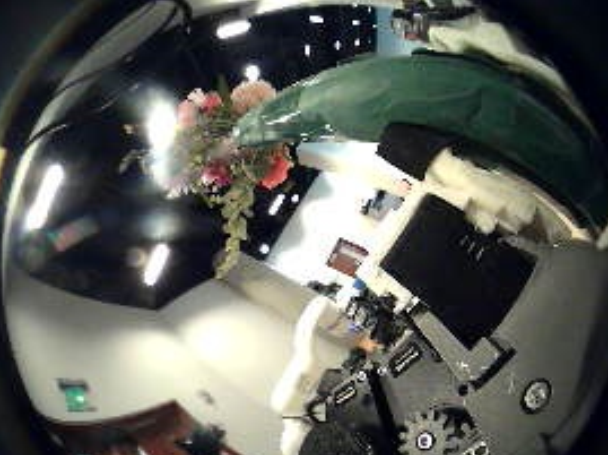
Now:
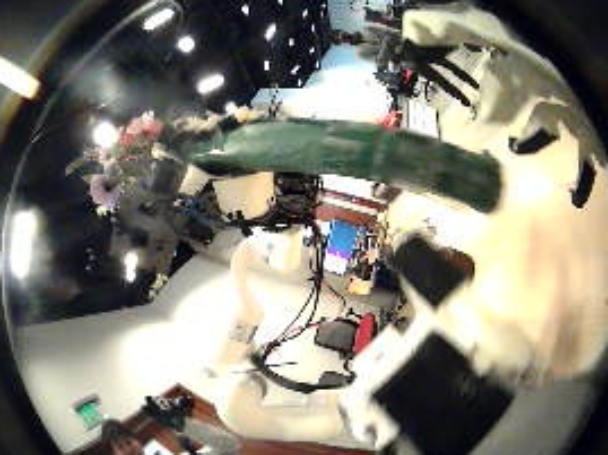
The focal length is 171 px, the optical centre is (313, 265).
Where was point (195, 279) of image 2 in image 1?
[211, 301]
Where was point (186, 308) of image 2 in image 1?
[196, 328]
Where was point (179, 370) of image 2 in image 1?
[178, 387]
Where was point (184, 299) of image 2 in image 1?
[196, 317]
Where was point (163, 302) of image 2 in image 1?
[173, 313]
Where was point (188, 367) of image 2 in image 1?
[188, 387]
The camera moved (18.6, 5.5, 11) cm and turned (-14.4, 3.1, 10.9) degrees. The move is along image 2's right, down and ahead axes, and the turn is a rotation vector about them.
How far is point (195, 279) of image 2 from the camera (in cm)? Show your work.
Match in image 1: (211, 301)
Lens distortion: too large to triangulate
Depth by eye ≈ 242.1 cm
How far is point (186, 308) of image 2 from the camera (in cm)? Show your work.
Match in image 1: (196, 328)
Lens distortion: too large to triangulate
Depth by eye ≈ 200.0 cm
